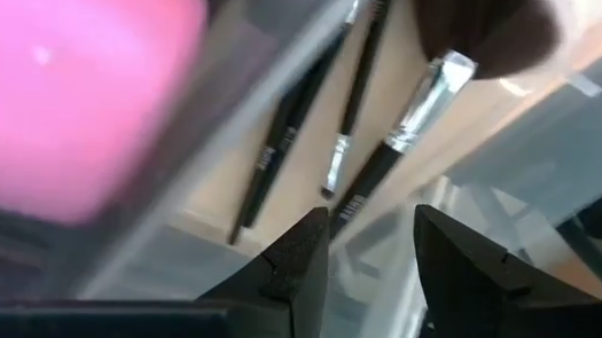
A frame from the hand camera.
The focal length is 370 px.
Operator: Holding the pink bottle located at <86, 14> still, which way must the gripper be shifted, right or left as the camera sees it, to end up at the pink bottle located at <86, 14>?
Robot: left
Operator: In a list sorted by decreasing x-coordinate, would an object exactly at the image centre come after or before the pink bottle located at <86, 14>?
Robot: before
